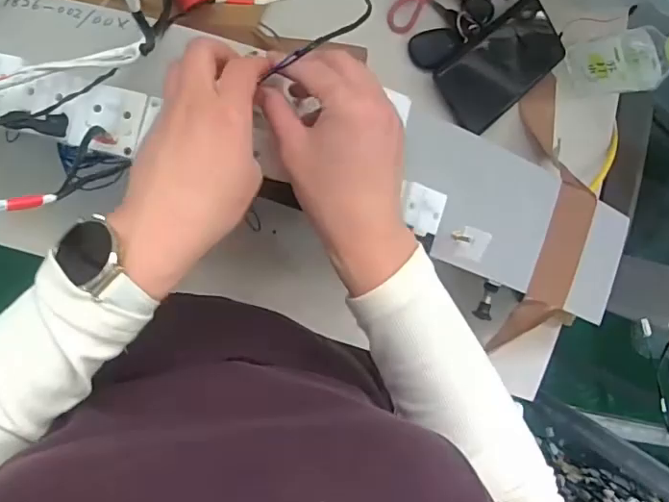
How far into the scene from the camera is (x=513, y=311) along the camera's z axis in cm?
54.2

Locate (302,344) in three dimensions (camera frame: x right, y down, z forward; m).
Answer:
(-0.025, 0.073, 0.464)

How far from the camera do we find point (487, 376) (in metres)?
0.390

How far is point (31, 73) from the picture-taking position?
325 millimetres

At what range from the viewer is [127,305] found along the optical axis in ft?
0.946

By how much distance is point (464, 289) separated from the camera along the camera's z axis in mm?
551

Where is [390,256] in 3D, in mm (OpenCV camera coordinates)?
(34, 3, 354)

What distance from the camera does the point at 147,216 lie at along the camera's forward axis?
29.4 cm

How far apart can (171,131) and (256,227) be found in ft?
0.671

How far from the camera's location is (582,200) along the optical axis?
1.748 ft

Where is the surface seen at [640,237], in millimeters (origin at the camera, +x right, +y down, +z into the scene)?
(1026, -75, 1766)

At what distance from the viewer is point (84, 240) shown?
0.284 metres

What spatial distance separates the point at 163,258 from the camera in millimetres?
296
